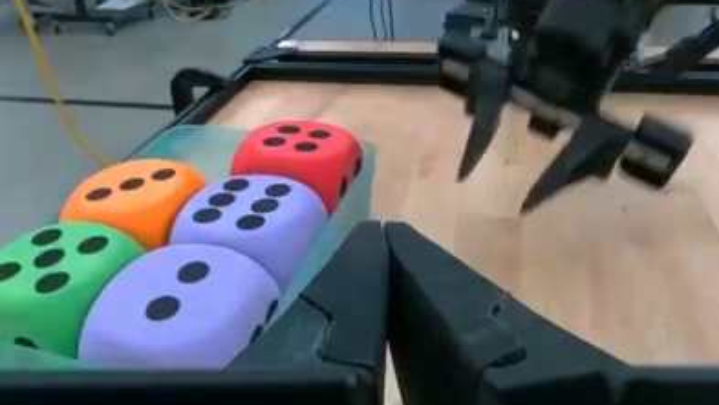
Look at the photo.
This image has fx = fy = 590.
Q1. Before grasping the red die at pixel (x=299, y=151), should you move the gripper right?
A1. No.

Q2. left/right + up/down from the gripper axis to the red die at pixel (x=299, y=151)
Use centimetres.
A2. 3.1 centimetres left / 9.4 centimetres down.

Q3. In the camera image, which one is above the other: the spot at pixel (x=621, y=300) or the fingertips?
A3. The fingertips.

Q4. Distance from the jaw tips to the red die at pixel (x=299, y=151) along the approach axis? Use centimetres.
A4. Roughly 28.9 centimetres.

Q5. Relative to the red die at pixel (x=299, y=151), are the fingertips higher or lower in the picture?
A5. Lower.

